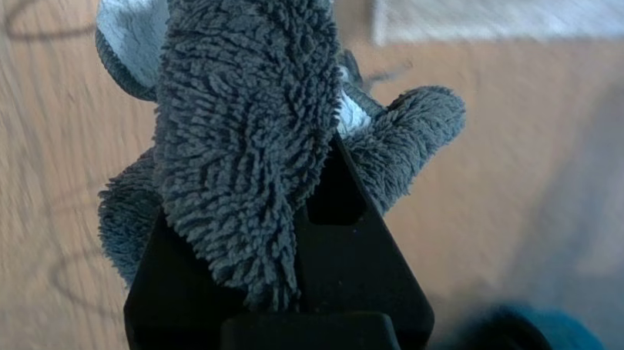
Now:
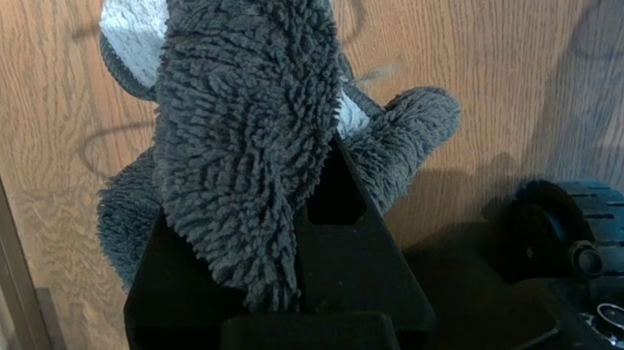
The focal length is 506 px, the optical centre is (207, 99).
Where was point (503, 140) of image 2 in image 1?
[479, 265]
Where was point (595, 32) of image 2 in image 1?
[578, 171]
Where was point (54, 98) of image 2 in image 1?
[11, 221]
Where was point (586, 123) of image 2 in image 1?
[563, 252]
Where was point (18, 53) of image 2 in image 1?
out of view
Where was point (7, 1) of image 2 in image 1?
out of view
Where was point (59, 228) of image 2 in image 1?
[14, 344]
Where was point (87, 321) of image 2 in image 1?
out of view
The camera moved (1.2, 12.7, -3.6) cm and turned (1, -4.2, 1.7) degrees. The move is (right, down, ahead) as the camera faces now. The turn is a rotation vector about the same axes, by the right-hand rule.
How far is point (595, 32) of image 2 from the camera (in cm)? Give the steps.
Same point in image 1: (578, 171)
Lens distortion: small
With the camera's turn undone = (578, 171) rotated by (-1, 4.2, -1.7) degrees = (642, 172)
Parallax in y = 172 - 32 = 140 px
Pixels from centre = 172 - 99 = 73 px
Depth = (focal length × move down - pixels from centre × move ahead) / parallax = (506 × 12.7 - 73 × (-3.6)) / 140 = (6426.2 - (-262.8)) / 140 = 6689 / 140 = 47.8 cm
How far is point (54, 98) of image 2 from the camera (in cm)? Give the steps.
Same point in image 1: (11, 221)
Lens distortion: small
With the camera's turn undone = (11, 221) rotated by (-1, 4.2, -1.7) degrees = (56, 232)
Parallax in y = 232 - 98 = 134 px
Pixels from centre = 232 - 99 = 133 px
Depth = (focal length × move down - pixels from centre × move ahead) / parallax = (506 × 12.7 - 133 × (-3.6)) / 134 = (6426.2 - (-478.8)) / 134 = 6905 / 134 = 51.5 cm
